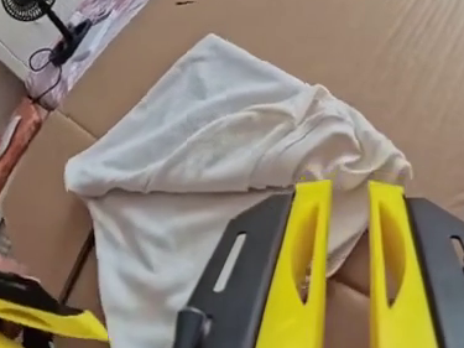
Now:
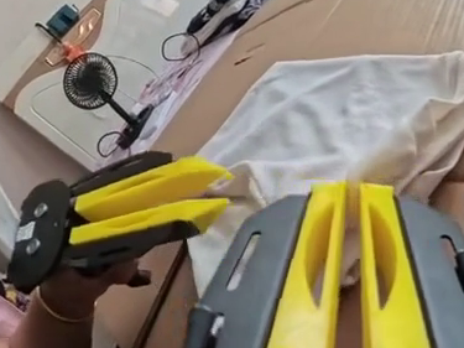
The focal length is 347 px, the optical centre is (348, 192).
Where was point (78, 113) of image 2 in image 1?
[15, 23]
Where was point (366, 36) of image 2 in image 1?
[307, 37]
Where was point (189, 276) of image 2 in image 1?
[97, 271]
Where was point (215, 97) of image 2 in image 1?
[149, 42]
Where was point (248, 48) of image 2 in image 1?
out of view
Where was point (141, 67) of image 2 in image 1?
out of view
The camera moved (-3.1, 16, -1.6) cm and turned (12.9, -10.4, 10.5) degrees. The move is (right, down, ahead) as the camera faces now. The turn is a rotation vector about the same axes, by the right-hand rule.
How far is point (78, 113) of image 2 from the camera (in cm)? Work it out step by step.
In image 1: (15, 23)
Lens distortion: too large to triangulate
Depth ≈ 154.2 cm
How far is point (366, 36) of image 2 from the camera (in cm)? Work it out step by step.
In image 1: (307, 37)
Lens distortion: too large to triangulate
Depth ≈ 58.6 cm
